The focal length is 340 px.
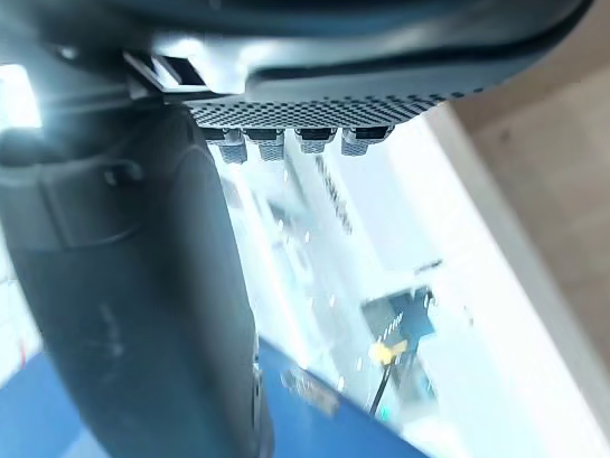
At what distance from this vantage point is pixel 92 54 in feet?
0.155

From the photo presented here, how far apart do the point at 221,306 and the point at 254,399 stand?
0.109ft

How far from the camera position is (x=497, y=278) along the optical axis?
192mm

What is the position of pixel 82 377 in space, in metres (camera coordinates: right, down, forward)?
(-0.040, 0.027, 0.060)

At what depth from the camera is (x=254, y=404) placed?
0.086m

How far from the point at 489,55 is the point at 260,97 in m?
0.039

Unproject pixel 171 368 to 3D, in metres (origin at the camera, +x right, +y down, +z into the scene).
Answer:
(-0.025, 0.026, 0.062)

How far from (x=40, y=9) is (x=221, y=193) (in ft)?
0.130

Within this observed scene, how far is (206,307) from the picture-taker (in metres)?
0.064

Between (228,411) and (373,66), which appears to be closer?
(373,66)

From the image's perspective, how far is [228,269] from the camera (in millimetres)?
72

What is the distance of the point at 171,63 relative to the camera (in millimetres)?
52

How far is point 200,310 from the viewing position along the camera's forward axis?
6.3cm

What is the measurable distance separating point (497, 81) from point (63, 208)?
2.88 inches

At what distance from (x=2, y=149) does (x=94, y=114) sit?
13 mm

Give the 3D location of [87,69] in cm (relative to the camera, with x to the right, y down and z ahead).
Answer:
(-3.1, -2.3, 4.8)

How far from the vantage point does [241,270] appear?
8.1 cm

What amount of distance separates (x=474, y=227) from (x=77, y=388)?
0.197 meters

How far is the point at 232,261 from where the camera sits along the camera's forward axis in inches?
2.90

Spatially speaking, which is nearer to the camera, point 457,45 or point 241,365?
point 457,45

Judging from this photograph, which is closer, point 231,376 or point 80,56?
point 80,56
